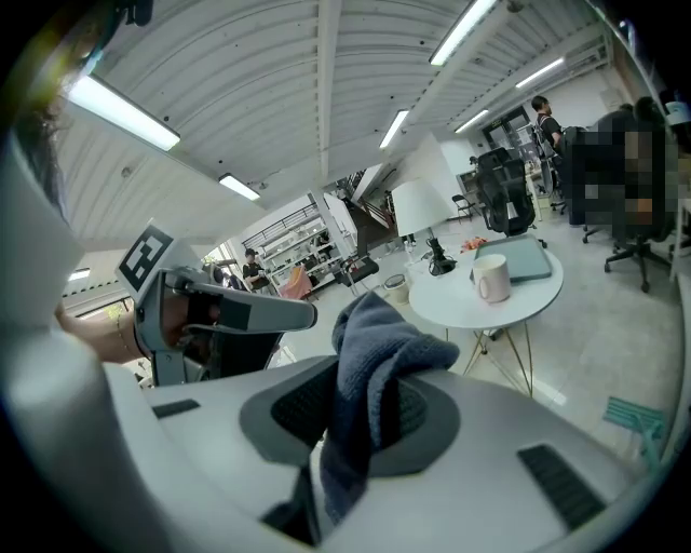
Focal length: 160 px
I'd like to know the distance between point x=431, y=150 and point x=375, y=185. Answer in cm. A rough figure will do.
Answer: 200 cm.
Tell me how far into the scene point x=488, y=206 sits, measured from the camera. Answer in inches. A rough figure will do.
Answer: 51 in.
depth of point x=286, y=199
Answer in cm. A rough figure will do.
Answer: 403 cm.
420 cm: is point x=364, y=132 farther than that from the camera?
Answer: No.
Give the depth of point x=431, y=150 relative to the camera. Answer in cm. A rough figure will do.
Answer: 360 cm.
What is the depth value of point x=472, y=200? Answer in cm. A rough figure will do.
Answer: 347 cm.
